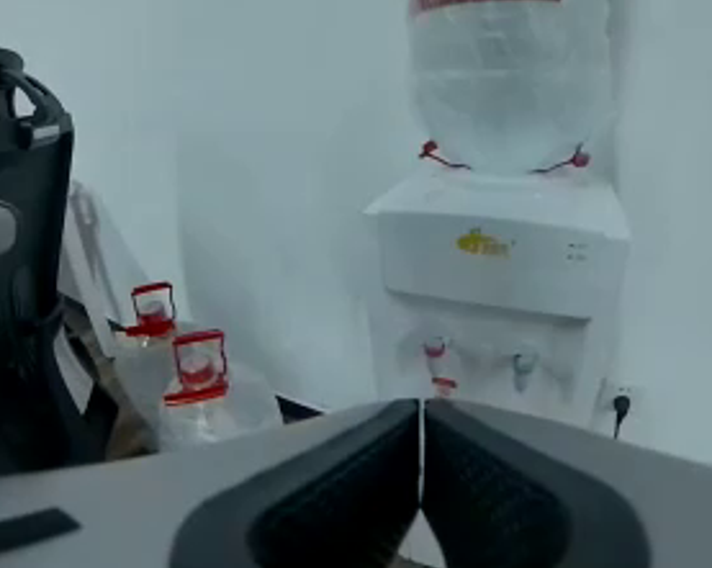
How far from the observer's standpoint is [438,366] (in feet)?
1.749

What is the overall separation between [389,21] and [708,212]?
615 mm

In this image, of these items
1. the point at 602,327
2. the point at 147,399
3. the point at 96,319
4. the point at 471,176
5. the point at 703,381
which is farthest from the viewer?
the point at 96,319

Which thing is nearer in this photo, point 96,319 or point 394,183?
point 394,183

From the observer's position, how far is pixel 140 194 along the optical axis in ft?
3.653

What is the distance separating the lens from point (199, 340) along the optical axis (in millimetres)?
786

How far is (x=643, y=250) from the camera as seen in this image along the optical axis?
1.747 feet

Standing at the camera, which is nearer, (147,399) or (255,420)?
(255,420)

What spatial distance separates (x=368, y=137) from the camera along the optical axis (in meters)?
0.670

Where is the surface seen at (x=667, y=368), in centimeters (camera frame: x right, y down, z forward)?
(57.9, 19.2, 61.2)

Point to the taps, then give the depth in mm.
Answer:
(523, 366), 462 mm

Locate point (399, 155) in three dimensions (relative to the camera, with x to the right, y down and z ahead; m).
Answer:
(0.074, -0.226, 0.659)

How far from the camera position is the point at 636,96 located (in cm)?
42.8

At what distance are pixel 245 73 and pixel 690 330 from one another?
1.007 m

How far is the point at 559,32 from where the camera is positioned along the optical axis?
0.288 meters

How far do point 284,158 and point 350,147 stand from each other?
0.166m

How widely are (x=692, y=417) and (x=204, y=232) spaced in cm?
123.7

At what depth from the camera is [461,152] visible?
43.1 centimetres
